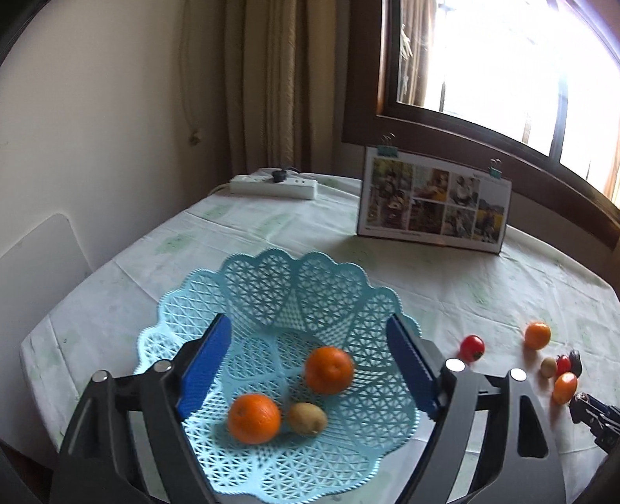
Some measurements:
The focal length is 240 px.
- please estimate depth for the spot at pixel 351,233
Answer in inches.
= 15.0
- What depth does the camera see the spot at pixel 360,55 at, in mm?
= 584
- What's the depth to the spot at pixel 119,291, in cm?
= 24.5
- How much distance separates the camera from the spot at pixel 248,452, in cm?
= 11.9
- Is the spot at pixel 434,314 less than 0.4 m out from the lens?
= yes
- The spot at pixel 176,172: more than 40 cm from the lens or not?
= yes
